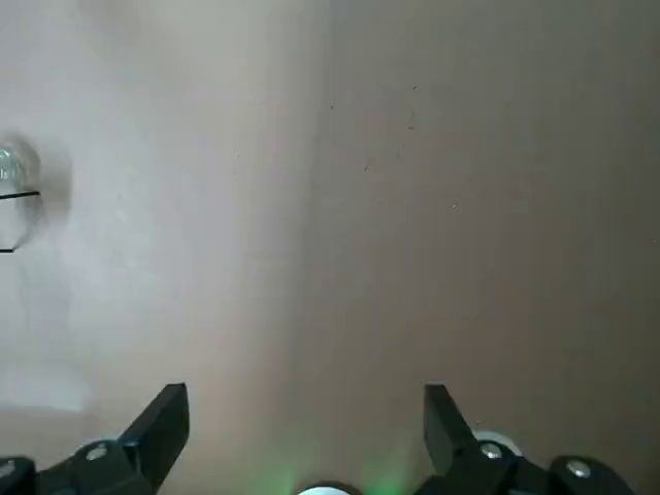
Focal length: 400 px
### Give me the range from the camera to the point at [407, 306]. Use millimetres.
632 millimetres

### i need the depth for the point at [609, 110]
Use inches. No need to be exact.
22 inches

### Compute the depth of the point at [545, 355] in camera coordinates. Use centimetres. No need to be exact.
64 centimetres

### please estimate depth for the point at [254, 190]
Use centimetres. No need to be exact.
60 centimetres

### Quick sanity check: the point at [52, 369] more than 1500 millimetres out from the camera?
no

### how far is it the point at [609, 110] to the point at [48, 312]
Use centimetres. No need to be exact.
92 centimetres

